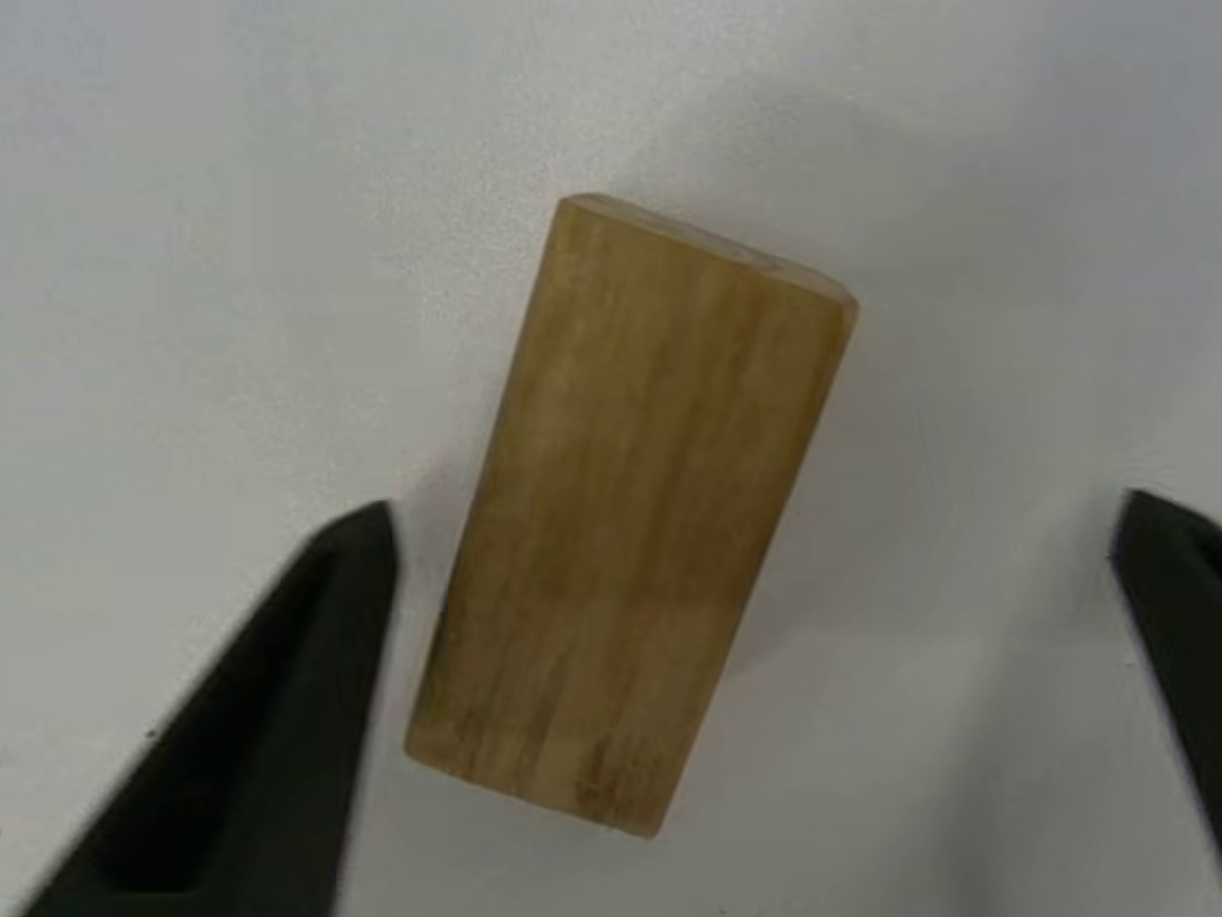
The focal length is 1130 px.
What's the end-to-end length of the arched building block?
Options: 60 mm | 99 mm | 162 mm
Answer: 60 mm
Measure the width of the arched building block from the image.
Options: 13 mm | 6 mm | 28 mm
Answer: 28 mm
Quick one: depth of the arched building block?
Options: 108 mm | 232 mm | 158 mm
Answer: 108 mm
